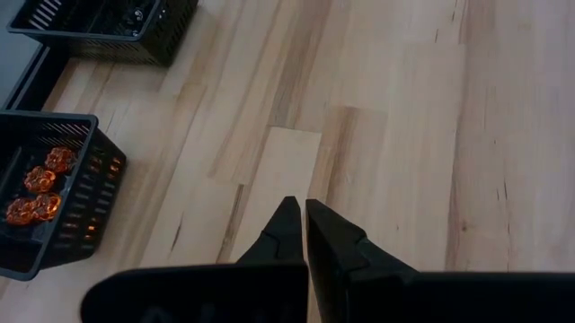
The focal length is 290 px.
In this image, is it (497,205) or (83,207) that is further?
(83,207)

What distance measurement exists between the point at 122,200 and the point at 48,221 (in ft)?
0.22

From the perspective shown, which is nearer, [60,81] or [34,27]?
[34,27]

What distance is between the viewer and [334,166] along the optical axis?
21.4 cm

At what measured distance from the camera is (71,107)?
0.29 metres

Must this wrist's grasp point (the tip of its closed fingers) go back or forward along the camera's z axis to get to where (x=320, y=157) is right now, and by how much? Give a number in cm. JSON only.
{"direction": "forward", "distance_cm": 10.9}

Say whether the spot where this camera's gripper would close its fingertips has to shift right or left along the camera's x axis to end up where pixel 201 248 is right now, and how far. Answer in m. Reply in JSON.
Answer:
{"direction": "left", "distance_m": 0.075}

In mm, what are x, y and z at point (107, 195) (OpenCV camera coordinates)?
(-146, 25, 231)

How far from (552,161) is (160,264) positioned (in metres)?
0.28

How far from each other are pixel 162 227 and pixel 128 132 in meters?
0.10

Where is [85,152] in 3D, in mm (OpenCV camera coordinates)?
(-142, -8, 201)

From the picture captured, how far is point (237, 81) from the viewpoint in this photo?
0.846 ft

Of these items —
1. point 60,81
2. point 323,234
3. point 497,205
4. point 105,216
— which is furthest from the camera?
point 60,81

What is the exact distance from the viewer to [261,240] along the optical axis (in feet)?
0.24

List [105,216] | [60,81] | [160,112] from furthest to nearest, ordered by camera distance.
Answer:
[60,81]
[160,112]
[105,216]

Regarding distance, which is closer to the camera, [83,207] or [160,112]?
[83,207]

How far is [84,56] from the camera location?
1.000ft

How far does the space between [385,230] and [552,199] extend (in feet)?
0.33

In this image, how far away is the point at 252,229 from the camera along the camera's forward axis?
0.692 ft

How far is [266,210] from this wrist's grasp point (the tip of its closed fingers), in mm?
108

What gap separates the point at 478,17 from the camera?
229mm

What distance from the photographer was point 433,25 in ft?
0.77

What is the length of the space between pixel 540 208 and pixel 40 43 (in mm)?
459

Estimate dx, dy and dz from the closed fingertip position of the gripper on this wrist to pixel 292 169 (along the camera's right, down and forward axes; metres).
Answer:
(-0.008, -0.015, 0.110)

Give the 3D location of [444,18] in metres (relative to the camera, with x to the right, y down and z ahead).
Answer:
(0.126, -0.119, 0.235)

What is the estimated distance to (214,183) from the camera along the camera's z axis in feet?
0.75
